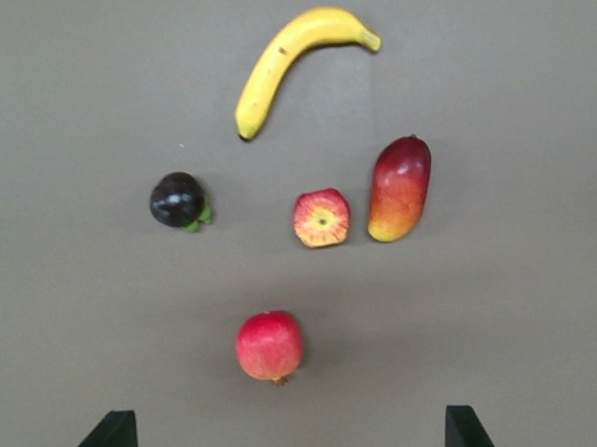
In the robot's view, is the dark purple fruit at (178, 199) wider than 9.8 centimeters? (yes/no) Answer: No
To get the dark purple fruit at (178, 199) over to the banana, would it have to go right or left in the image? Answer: right
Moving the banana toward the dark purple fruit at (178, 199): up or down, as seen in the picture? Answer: down
